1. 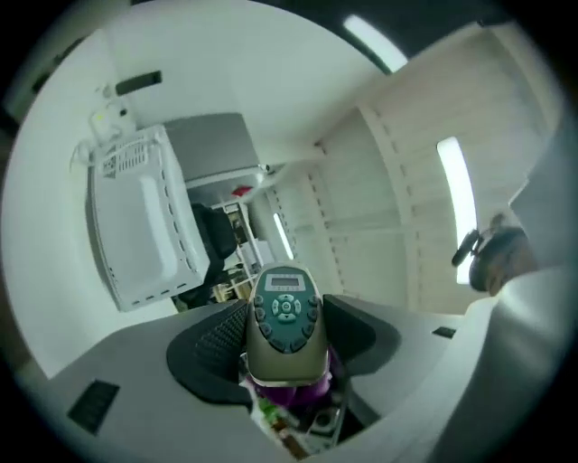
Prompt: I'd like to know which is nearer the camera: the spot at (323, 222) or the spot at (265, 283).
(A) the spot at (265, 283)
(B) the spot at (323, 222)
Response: (A)

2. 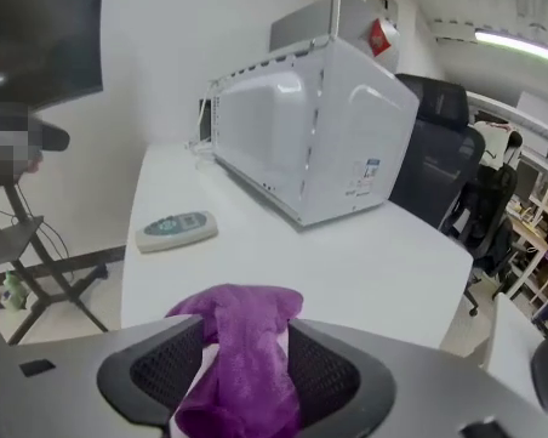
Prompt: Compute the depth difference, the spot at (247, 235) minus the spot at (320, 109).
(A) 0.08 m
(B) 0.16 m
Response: (A)

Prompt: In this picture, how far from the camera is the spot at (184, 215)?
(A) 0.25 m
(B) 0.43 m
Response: (A)

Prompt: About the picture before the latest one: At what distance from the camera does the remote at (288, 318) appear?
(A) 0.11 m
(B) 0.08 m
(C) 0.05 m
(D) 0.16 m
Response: (B)

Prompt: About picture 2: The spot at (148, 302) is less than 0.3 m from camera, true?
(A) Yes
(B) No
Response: (A)

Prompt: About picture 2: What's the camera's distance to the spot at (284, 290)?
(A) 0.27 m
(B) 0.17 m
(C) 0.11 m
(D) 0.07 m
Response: (B)

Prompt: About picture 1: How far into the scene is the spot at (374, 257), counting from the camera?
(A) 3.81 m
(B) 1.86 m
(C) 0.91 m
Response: (B)

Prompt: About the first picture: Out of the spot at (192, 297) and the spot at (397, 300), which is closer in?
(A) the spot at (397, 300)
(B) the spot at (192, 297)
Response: (B)

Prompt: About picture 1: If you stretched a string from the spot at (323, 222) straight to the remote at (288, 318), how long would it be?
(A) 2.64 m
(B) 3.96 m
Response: (A)

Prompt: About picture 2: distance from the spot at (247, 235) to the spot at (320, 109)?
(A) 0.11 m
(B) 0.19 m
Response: (B)

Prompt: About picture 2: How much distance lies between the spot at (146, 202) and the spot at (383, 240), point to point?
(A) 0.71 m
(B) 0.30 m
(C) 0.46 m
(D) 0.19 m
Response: (C)

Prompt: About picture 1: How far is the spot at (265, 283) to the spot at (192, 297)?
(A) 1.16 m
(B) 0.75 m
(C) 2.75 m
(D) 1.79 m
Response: (D)

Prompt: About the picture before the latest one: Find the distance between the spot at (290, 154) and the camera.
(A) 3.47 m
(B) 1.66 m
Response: (B)

